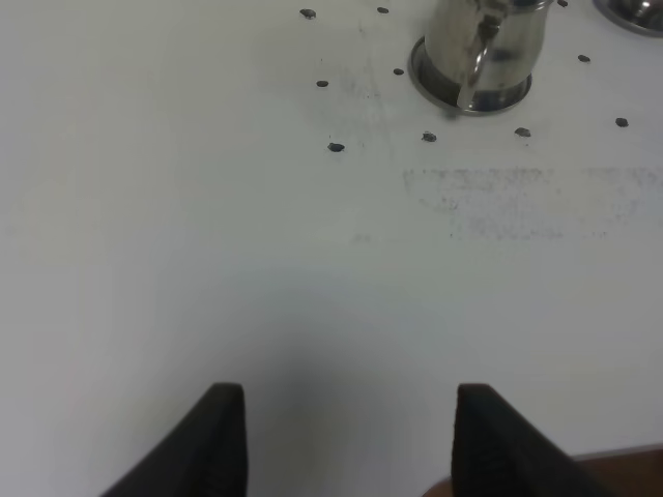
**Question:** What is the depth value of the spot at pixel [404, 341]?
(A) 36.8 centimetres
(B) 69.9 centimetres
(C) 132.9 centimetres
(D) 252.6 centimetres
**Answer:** (A)

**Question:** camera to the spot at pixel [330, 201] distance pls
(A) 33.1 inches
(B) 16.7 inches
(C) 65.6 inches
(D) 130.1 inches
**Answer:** (B)

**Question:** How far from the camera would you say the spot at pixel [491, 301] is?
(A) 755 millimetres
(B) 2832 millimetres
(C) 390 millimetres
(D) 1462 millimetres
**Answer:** (C)

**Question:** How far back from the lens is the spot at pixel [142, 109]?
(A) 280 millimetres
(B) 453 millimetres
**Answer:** (B)

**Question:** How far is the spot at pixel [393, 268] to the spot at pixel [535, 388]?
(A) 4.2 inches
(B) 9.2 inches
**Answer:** (A)

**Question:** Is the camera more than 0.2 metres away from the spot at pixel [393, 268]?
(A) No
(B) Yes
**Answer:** (B)

